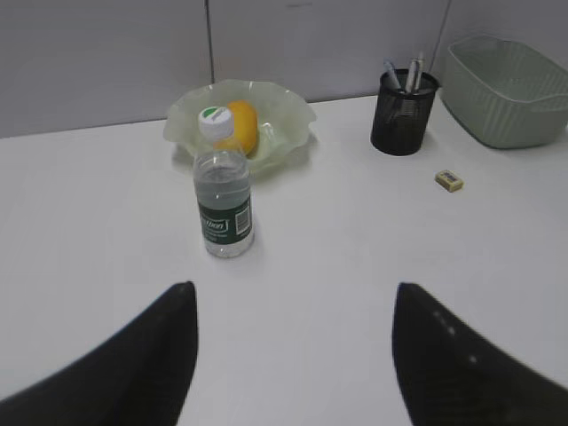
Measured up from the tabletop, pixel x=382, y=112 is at 6.2 centimetres.
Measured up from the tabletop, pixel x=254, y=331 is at 0.0 centimetres.
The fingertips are 27.7 centimetres off the tabletop.
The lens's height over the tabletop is 38.2 centimetres.
